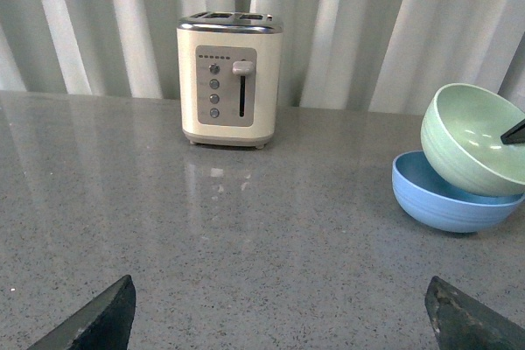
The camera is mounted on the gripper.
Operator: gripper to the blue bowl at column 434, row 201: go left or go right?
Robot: Right, judging by the image.
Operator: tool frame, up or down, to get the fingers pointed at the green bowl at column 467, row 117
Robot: The gripper should go down.
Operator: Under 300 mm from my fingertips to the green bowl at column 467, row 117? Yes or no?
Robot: No.
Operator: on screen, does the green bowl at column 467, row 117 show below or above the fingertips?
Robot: In the shot, the green bowl at column 467, row 117 is above the fingertips.
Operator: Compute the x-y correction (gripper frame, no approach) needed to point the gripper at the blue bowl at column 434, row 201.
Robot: Shift 7.1 in to the right and 3.6 in down.
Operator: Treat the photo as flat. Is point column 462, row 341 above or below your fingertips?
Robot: Point column 462, row 341 appears below the fingertips in the photo.
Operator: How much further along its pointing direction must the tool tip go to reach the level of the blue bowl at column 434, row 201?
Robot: Approximately 9.0 in.
